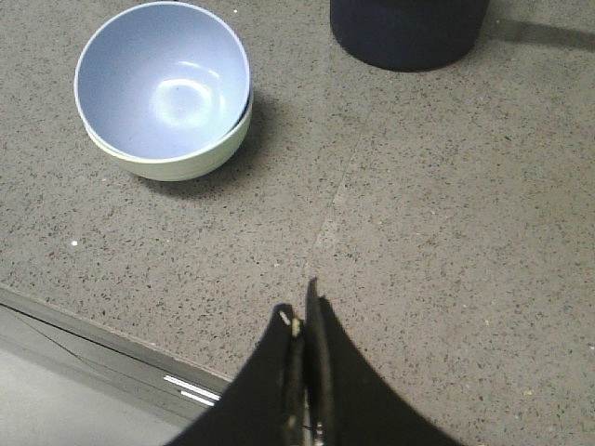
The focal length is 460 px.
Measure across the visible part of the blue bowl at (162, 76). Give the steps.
Physical size ≈ 13.2 cm
Edge pixels: (74, 80), (249, 80)
Size in pixels = 249 - 74 = 175 px
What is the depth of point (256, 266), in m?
0.34
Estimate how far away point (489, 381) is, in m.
0.29
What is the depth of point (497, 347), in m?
0.30
